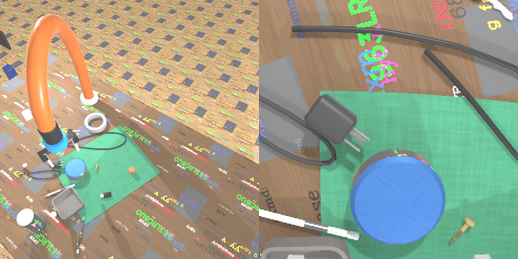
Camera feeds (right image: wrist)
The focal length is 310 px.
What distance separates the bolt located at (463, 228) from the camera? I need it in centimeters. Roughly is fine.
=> That's 30 centimeters.
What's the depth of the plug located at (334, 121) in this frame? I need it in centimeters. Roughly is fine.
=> That's 25 centimeters.
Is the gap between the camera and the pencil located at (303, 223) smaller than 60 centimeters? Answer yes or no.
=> Yes.
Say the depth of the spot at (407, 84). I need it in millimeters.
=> I'd say 283 millimeters.
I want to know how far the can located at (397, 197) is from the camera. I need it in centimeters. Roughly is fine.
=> Maybe 26 centimeters.
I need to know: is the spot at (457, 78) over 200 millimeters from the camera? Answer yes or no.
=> Yes.
